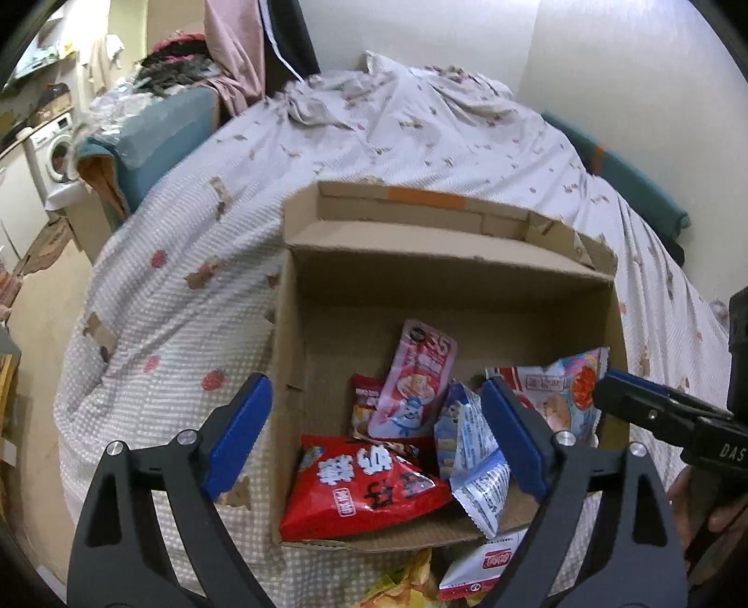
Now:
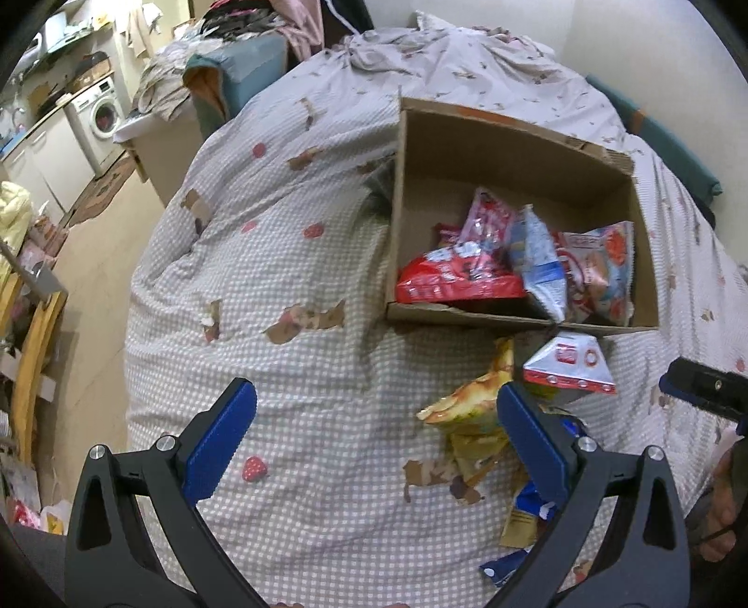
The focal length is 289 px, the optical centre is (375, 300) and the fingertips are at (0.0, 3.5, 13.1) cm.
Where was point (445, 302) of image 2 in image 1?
[343, 538]
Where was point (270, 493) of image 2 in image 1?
out of view
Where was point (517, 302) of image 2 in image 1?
[442, 506]
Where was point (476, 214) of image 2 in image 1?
[403, 361]
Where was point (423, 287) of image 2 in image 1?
[315, 522]
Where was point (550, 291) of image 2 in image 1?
[484, 493]
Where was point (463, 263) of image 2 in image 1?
[367, 484]
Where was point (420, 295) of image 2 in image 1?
[310, 532]
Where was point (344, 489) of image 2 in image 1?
out of view
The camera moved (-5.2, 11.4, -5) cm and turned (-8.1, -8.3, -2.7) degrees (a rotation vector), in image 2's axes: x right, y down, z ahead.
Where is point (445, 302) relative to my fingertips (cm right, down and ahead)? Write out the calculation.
Match in image 1: (343, 538)
Lens distortion: too large to triangulate
Estimated depth: about 19.4 cm
Right of the camera = (x - centre x) * depth / focal length = (445 - 375) * 19.4 / 289 = 4.7 cm
Down from the camera = (y - centre y) * depth / focal length = (302 - 300) * 19.4 / 289 = 0.1 cm
From the fingertips = (right, down, depth) - fingertips = (4.7, 0.1, 19.4) - (0.0, 3.5, 13.1) = (4.7, -3.4, 6.3) cm
Would closing now pinch that exact spot? no
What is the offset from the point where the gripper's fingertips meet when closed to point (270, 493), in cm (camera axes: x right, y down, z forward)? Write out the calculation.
Match in image 1: out of view, so can't triangulate
Estimated depth: about 17.6 cm
Right of the camera: about -8.1 cm
Down from the camera: about 15.0 cm
From the fingertips = (right, down, depth) - fingertips = (-8.1, 15.0, 17.6) - (0.0, 3.5, 13.1) = (-8.1, 11.5, 4.5) cm
Would closing now pinch that exact spot? no
